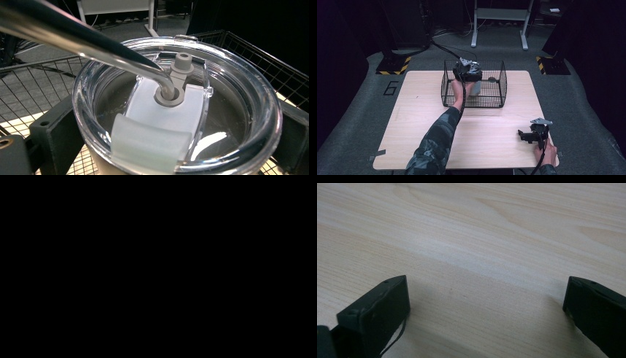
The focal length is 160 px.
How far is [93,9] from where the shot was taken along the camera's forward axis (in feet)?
5.566

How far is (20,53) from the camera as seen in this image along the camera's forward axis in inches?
58.48

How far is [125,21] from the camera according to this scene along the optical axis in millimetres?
2208

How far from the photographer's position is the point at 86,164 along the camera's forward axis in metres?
0.243

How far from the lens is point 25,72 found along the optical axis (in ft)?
4.286

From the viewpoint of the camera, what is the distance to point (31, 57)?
1455mm

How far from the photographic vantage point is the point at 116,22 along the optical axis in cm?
215.6

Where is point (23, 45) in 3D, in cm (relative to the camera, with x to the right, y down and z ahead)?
(-132.3, -42.5, 158.5)

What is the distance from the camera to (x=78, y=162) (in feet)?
0.801

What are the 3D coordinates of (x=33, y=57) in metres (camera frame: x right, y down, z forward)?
(-1.127, -0.284, 1.464)

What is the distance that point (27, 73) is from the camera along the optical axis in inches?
50.94

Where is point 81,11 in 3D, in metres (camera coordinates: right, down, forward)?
(-0.748, -0.779, 1.603)
